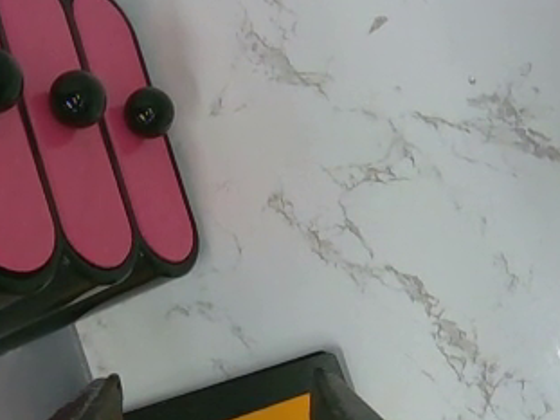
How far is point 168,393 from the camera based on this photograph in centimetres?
46.5

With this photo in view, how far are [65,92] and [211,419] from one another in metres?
0.214

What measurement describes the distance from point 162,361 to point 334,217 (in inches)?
6.24

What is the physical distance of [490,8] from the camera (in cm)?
37.0

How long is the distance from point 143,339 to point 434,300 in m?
0.205

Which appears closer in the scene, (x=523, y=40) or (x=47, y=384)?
(x=523, y=40)

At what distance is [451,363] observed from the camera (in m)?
0.374

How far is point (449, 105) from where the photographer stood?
378mm

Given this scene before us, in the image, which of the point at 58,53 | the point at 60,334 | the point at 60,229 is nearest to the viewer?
the point at 60,229

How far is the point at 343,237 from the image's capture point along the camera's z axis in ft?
1.331

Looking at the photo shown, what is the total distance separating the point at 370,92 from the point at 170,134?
138 mm

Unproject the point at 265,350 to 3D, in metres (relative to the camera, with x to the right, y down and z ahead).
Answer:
(-0.009, 0.086, 0.428)

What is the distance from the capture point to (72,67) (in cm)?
40.8

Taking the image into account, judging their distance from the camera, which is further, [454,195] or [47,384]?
[47,384]

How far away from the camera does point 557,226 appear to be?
351 mm

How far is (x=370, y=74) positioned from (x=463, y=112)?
0.185 ft

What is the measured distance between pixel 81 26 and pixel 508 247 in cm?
27.5

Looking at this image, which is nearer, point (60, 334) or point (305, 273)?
point (305, 273)

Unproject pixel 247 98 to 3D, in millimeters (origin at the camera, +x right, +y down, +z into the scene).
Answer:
(-20, -66, 438)

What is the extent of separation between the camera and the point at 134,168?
1.381 ft

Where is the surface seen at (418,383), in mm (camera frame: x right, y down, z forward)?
(75, 94, 382)

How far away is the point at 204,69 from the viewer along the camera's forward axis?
1.489 ft

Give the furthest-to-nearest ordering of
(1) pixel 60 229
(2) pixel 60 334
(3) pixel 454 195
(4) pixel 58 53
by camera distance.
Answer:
(2) pixel 60 334 → (4) pixel 58 53 → (3) pixel 454 195 → (1) pixel 60 229
